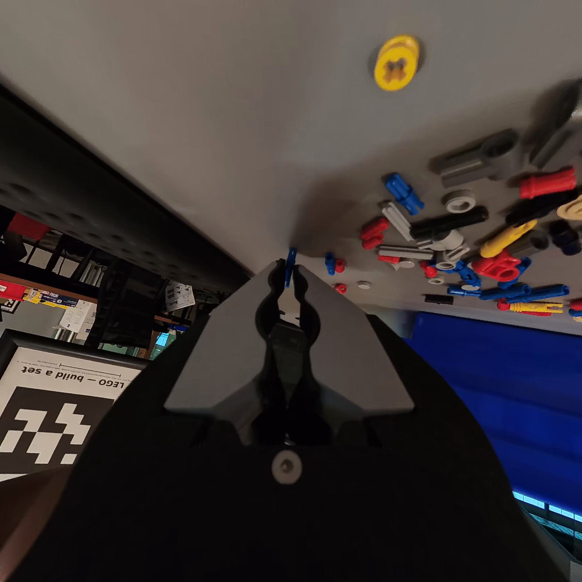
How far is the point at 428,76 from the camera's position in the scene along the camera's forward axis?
52 mm

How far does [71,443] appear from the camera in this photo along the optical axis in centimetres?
48.2

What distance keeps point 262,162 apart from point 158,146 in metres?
0.041

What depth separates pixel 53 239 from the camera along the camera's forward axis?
298.9 cm

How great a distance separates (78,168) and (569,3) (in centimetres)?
14.7

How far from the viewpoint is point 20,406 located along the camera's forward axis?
436 millimetres

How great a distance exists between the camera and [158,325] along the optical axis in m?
2.258

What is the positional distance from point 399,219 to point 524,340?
16.1cm

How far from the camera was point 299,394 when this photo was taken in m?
0.125

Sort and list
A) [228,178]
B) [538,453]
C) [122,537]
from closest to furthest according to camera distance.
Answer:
1. [122,537]
2. [228,178]
3. [538,453]

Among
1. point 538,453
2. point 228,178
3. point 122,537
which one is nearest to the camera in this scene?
point 122,537

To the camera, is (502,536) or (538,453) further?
(538,453)

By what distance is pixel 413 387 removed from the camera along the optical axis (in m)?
0.069

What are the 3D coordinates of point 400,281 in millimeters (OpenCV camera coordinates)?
(70, -6, 159)

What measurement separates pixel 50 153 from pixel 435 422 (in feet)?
0.517

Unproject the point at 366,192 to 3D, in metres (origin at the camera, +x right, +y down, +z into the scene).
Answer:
(0.027, -0.035, 0.089)

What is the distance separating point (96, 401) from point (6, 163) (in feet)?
1.833

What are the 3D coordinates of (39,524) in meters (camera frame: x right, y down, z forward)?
(-0.149, 0.138, 0.149)

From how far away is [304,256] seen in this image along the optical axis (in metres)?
0.161

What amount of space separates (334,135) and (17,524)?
0.265 metres

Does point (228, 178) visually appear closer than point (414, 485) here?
No

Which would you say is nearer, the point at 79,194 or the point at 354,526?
the point at 354,526

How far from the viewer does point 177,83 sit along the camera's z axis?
0.068 m
